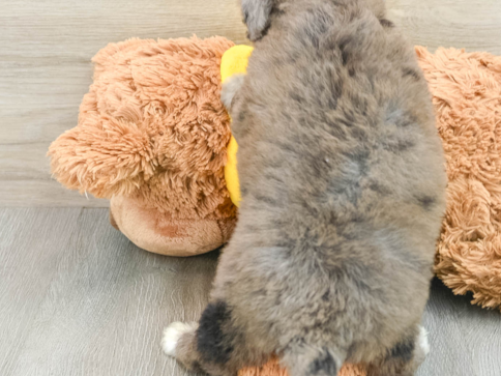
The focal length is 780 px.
Edge to edge, how wide is the yellow fabric on teddy bear located at (226, 74)?

About 0.046 m.

I'd like to know the distance between the brown teddy bear located at (494, 208) and the yellow fabric on teddy bear located at (226, 74).

About 0.220 m.

